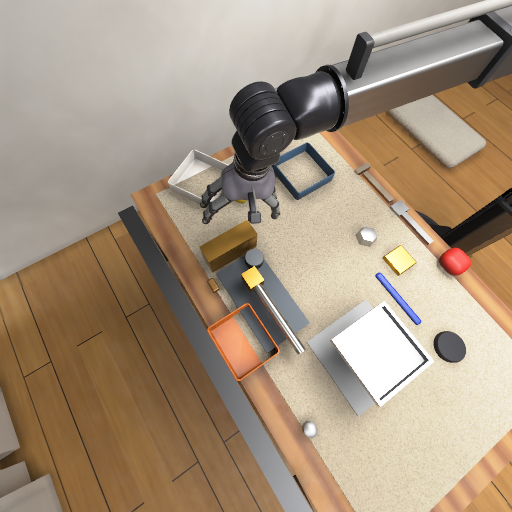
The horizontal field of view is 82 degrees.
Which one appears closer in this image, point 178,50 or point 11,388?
point 178,50

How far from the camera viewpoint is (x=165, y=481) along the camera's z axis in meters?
1.265

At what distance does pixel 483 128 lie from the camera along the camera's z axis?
6.862ft

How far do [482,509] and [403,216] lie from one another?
1412 millimetres

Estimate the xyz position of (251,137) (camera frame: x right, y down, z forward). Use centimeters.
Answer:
(-0.5, -14.5, 35.8)

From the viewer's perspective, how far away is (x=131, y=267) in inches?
63.67

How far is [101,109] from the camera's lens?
3.738ft

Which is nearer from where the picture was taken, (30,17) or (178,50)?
(30,17)

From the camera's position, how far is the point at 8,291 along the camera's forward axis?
60.83 inches

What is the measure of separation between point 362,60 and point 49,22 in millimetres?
986

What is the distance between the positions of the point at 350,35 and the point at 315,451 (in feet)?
6.250

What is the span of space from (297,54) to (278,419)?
1.615m

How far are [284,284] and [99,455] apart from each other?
1.247m

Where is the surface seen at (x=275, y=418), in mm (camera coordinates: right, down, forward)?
(41, 342, 617)

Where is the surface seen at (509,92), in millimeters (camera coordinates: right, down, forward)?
(1934, -1248, 2238)

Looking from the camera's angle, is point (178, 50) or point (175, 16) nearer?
point (175, 16)

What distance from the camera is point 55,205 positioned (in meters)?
1.380

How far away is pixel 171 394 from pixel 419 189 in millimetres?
1871

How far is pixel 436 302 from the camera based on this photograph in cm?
71.7

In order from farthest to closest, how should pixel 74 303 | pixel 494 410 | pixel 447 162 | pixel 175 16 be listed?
pixel 447 162 → pixel 74 303 → pixel 175 16 → pixel 494 410

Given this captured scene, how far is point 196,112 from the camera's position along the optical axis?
141.0 centimetres

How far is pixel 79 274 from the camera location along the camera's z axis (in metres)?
1.592

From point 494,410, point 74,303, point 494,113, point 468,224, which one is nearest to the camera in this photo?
point 494,410
